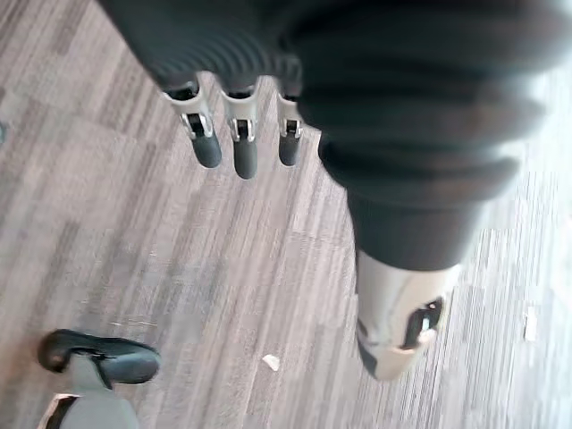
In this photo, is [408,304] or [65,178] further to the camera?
[65,178]

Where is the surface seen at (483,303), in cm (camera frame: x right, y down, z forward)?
(72.0, 31.1, 102.8)

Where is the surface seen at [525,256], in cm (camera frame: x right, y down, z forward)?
(102.5, 15.4, 119.8)

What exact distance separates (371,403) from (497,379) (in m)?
0.681

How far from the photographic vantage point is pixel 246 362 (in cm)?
61.9

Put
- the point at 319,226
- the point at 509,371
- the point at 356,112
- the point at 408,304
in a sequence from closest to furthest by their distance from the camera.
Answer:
the point at 356,112 → the point at 408,304 → the point at 319,226 → the point at 509,371

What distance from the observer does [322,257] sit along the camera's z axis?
0.707 m

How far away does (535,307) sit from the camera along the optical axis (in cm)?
125.7

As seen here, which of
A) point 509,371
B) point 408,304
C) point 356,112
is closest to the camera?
point 356,112

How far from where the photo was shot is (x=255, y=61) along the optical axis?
0.228 ft

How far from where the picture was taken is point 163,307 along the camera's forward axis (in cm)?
54.5

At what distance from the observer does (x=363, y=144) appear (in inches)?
2.52

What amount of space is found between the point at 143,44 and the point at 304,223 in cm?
62.4

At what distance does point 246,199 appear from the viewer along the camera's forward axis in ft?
2.052

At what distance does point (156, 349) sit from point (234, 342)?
0.156 m

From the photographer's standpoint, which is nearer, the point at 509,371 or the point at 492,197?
the point at 492,197

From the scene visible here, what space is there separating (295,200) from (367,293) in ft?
1.924

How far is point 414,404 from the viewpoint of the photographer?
85.3 cm

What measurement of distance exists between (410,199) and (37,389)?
667 millimetres

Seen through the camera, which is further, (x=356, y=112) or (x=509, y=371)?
(x=509, y=371)

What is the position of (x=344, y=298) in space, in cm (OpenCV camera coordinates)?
(14.1, 20.8, 73.5)

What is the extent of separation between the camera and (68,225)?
1.605ft

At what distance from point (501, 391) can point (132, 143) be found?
61.32 inches
